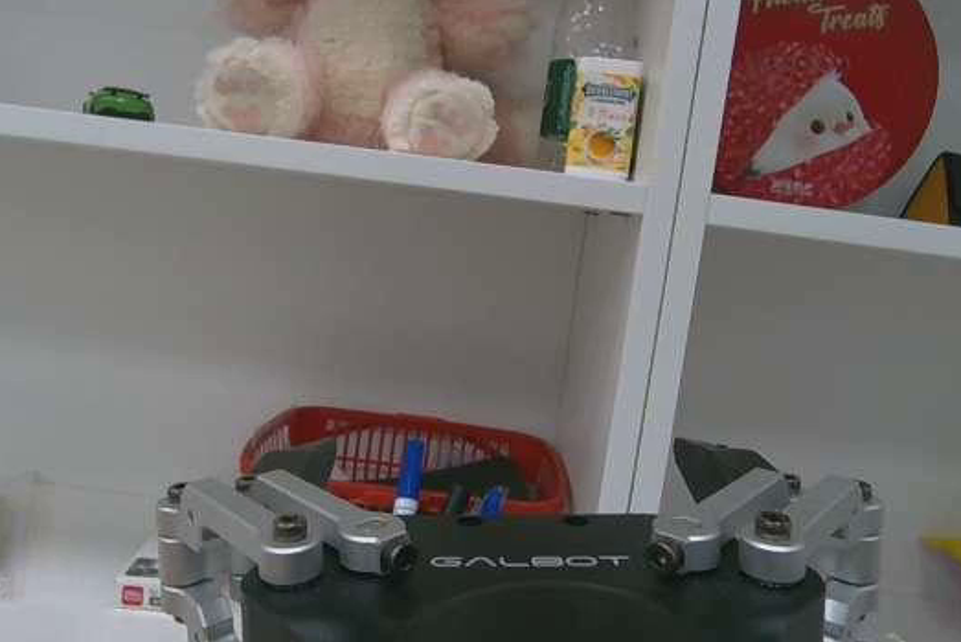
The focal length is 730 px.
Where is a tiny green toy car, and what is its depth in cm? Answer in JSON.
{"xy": [105, 102], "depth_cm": 47.6}
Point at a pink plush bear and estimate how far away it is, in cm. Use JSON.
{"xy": [366, 32], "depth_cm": 53.0}
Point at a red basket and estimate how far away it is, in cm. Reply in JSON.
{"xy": [370, 440], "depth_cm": 69.2}
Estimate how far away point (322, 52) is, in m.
0.531
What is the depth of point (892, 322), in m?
0.681
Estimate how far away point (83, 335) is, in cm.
69.5
